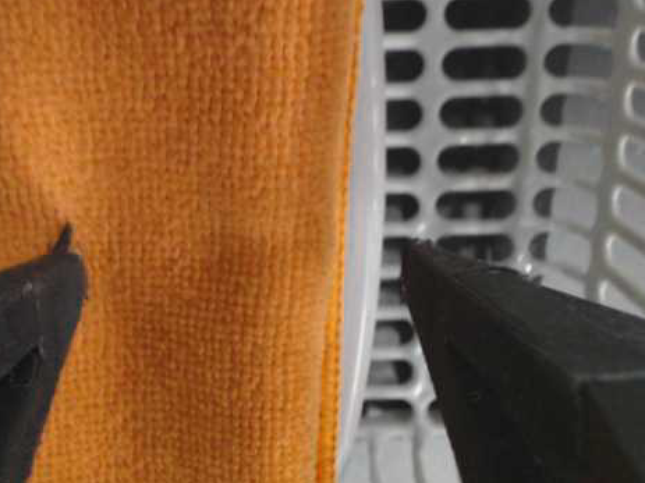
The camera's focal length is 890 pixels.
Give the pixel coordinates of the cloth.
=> <140, 177>
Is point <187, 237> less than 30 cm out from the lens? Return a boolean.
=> True
